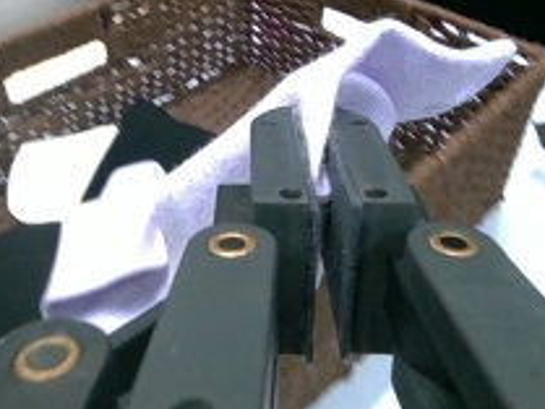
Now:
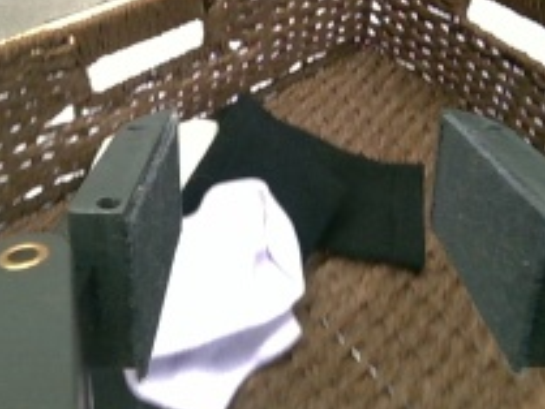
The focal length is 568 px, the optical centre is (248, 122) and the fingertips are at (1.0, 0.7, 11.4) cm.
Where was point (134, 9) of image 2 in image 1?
[41, 30]
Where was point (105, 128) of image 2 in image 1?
[22, 135]
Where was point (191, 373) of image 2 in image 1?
[101, 314]
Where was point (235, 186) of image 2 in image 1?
[133, 168]
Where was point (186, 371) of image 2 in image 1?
[96, 312]
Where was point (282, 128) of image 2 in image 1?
[174, 122]
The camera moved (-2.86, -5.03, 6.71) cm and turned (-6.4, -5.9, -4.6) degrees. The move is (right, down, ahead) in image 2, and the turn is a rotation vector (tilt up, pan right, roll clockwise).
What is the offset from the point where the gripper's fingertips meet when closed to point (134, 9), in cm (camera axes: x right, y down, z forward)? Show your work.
Same point in image 1: (41, 30)
Lens distortion: small
Corrected for the turn = (41, 30) rotated by (6.4, 5.9, 4.6) degrees = (111, -47)
Shift in y = -47 - 9 = -56 px
Pixels from centre = -47 - 122 = -169 px
Depth = (focal length × move down - pixels from centre × move ahead) / shift = (568 × (-5.03) - (-169) × 6.71) / (-56) = (-2857.04 - (-1133.99)) / (-56) = -1723.05 / (-56) = 30.8 cm
Right of the camera = (x - centre x) × depth / focal length = (134 - 248) × 30.8 / 568 = -6.2 cm
Down from the camera = (y - centre y) × depth / focal length = (9 - 122) × 30.8 / 568 = -6.1 cm
From the fingertips = (right, down, depth) - fingertips = (-6.2, -6.1, 30.8) - (1.0, 0.7, 11.4) = (-7.2, -6.8, 19.4) cm
Would closing now pinch that exact spot? no
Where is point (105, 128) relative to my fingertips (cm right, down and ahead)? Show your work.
Same point in image 1: (22, 135)
Lens distortion: small
Corrected for the turn = (22, 135) rotated by (6.4, 5.9, 4.6) degrees = (89, 57)
Shift in y = 57 - 128 = -71 px
Pixels from centre = 57 - 122 = -65 px
Depth = (focal length × move down - pixels from centre × move ahead) / shift = (568 × (-5.03) - (-65) × 6.71) / (-71) = (-2857.04 - (-436.15)) / (-71) = -2420.89 / (-71) = 34.1 cm
Right of the camera = (x - centre x) × depth / focal length = (105 - 248) × 34.1 / 568 = -8.6 cm
Down from the camera = (y - centre y) × depth / focal length = (128 - 122) × 34.1 / 568 = 0.4 cm
From the fingertips = (right, down, depth) - fingertips = (-8.6, 0.4, 34.1) - (1.0, 0.7, 11.4) = (-9.6, -0.3, 22.7) cm
Would closing now pinch that exact spot? no
